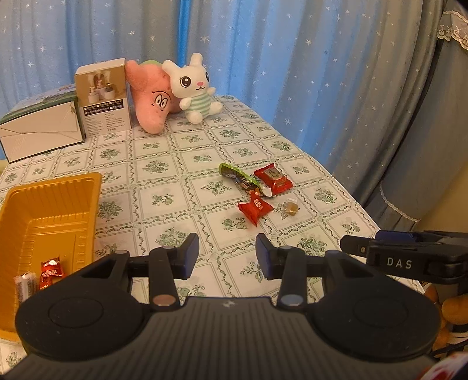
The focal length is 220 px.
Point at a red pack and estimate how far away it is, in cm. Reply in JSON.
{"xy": [273, 178], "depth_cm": 40.2}
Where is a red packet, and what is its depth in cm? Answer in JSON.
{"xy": [257, 207], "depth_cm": 34.7}
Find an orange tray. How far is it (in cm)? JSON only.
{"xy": [47, 219], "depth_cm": 29.8}
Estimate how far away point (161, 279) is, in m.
0.072
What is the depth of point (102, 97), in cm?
45.2
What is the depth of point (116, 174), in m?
0.404
